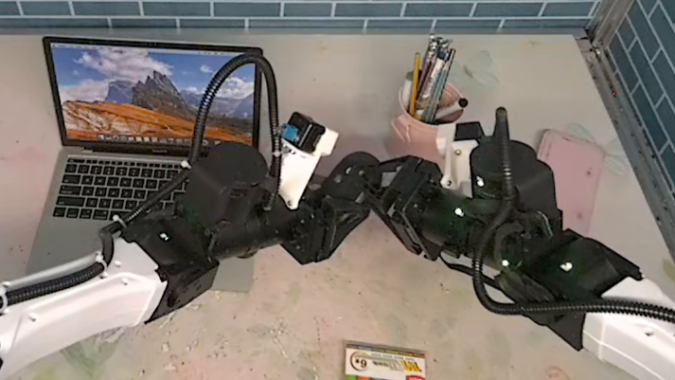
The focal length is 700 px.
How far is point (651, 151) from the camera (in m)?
1.144
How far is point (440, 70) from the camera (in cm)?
98.3
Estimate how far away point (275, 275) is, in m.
0.949
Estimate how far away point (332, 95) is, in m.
1.154
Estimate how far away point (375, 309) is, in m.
0.921
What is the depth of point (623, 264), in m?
0.583
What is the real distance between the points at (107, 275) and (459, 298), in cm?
55.9
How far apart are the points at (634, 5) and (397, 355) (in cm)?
75.1
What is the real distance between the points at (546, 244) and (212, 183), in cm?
29.5
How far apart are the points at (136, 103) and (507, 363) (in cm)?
59.8
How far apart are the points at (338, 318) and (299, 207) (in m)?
0.272
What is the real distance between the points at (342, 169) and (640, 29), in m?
0.694
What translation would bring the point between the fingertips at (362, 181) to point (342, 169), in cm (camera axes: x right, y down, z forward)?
-2.2, -1.4, 0.3
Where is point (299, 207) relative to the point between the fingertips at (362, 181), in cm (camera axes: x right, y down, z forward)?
-7.8, 1.6, -8.1
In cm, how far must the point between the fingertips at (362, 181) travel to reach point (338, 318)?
22.5
